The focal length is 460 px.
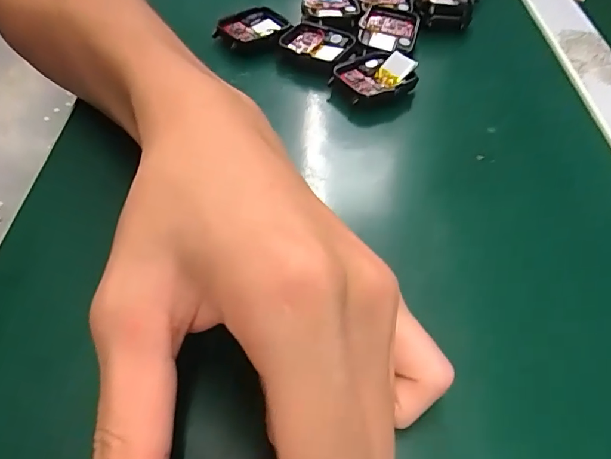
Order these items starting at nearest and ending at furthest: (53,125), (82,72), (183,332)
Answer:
1. (183,332)
2. (82,72)
3. (53,125)

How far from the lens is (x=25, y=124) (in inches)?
54.09

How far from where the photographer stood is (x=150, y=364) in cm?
11.9

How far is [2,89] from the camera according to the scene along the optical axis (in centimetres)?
139.0

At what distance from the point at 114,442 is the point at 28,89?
1.564 metres

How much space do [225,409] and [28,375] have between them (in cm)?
7.4

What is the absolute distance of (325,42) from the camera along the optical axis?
297 millimetres

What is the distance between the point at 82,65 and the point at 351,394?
196 mm

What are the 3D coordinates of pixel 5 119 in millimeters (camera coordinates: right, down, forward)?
(-893, -324, 1368)

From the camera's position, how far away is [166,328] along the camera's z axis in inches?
4.85

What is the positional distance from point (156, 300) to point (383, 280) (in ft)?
0.202

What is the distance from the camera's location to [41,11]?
0.231 metres

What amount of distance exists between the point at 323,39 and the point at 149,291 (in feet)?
0.748

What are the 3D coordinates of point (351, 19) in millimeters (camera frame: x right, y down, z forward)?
(31, -140, 314)

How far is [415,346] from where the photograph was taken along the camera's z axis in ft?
0.488

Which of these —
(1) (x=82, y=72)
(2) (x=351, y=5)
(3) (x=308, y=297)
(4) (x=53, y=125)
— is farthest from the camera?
(4) (x=53, y=125)

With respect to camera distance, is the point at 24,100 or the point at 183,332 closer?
the point at 183,332

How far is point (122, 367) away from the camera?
116 mm

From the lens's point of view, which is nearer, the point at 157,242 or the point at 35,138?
the point at 157,242

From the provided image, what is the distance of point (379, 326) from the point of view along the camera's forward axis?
11.5 cm

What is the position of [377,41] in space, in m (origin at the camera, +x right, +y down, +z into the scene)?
(0.046, -0.120, 0.301)

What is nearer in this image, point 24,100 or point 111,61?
point 111,61
